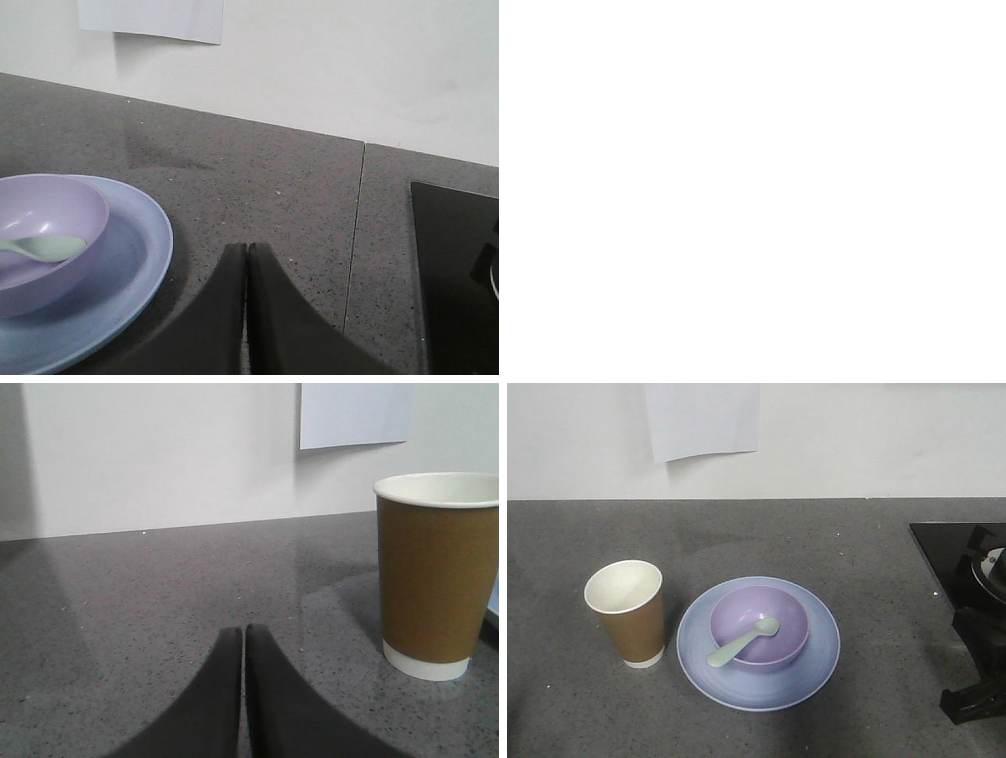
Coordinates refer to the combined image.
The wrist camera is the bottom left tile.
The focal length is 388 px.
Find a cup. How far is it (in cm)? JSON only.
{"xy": [432, 578], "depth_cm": 24.5}
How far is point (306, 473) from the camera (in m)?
0.64
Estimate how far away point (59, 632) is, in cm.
34.5
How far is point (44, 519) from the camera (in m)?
0.63
